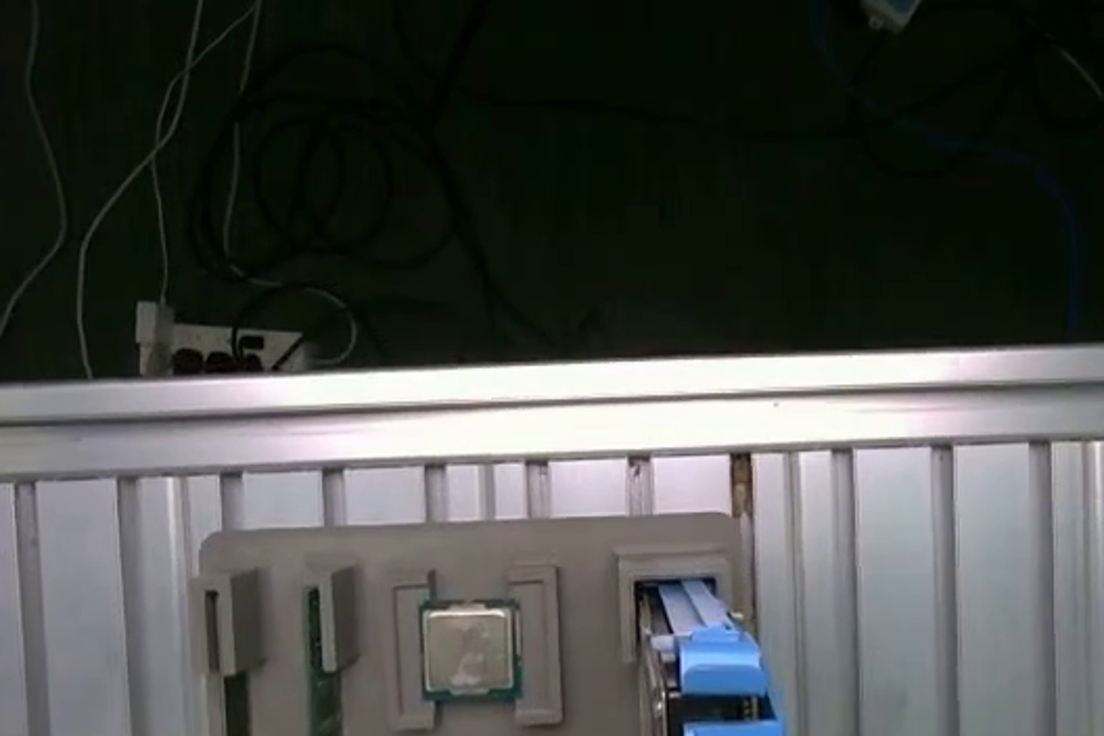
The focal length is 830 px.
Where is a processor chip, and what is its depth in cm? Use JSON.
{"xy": [469, 651], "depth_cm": 30.3}
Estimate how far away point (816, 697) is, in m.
0.327
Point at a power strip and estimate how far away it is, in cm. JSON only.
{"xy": [208, 341], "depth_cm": 110.9}
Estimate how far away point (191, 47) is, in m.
1.121
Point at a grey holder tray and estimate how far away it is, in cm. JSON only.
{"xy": [588, 571], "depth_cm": 31.5}
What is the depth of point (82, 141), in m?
1.129
